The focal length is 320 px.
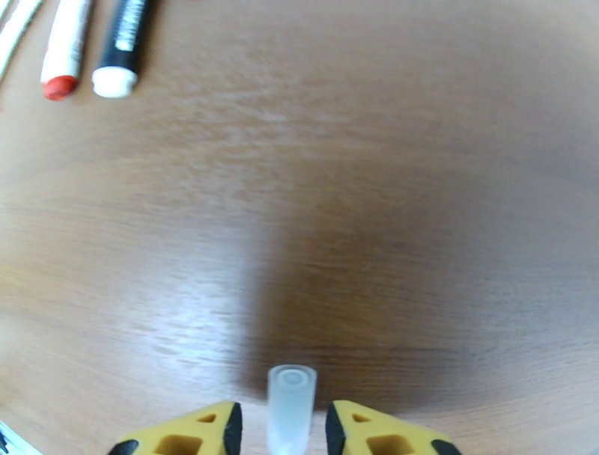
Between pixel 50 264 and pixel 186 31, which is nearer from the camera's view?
pixel 186 31

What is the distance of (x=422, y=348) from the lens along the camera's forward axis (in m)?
0.098

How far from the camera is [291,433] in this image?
10.7 centimetres

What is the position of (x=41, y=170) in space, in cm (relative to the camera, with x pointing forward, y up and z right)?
(10.7, 3.8, -11.7)

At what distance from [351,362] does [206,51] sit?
11.9 cm

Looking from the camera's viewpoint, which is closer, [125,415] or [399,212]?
[399,212]

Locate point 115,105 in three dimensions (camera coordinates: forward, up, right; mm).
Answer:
(96, 56, -67)

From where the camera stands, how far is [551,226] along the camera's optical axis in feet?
0.274

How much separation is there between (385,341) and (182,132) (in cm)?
9.7

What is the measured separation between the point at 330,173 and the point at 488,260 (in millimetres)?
60

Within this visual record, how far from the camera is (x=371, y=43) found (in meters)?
0.082

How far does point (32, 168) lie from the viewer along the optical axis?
107 mm

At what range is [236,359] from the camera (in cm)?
10.8

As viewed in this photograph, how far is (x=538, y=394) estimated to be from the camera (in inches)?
3.77

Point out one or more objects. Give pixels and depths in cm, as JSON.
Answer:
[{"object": "table", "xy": [389, 172], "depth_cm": 9.0}, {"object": "cap", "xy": [290, 397], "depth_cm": 10.5}]

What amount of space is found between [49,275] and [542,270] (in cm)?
21.1

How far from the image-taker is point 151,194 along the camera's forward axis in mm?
101
